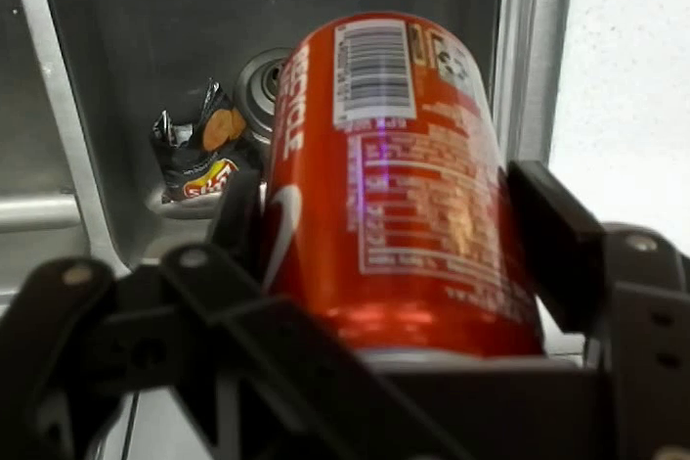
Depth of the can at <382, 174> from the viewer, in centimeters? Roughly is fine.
14 cm.

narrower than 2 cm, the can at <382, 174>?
Nope.

